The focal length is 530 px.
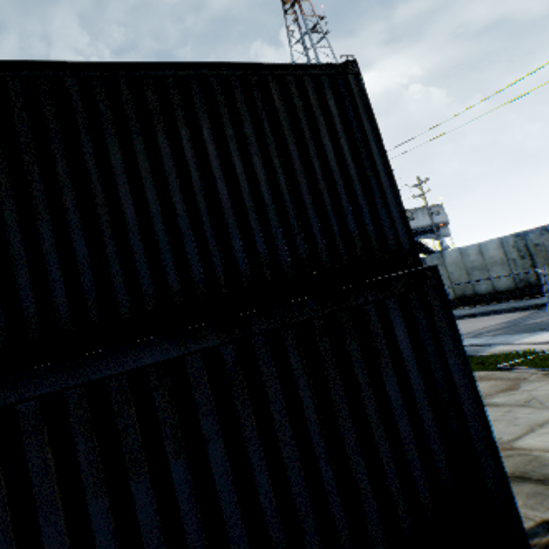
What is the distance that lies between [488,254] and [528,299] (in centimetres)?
335

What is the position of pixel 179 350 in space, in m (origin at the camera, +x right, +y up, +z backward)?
(-0.71, -0.54, -3.77)

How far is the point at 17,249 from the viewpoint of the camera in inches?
179

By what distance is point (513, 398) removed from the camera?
11957 mm

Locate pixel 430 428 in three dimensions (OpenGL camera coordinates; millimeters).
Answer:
(1275, -1320, -5059)

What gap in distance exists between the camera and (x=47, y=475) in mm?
3114

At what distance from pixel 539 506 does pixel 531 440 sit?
2.44 meters

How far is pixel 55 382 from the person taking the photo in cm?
322

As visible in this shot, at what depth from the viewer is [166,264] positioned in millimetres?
5431

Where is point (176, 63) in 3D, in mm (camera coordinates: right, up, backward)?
(-1181, 2480, -5974)

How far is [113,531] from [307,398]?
1.76 m

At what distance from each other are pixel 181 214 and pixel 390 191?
319cm

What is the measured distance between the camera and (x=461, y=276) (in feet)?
110

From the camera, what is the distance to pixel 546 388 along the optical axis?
12189mm

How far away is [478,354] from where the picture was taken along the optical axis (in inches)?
700

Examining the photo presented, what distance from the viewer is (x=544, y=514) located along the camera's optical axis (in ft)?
22.5
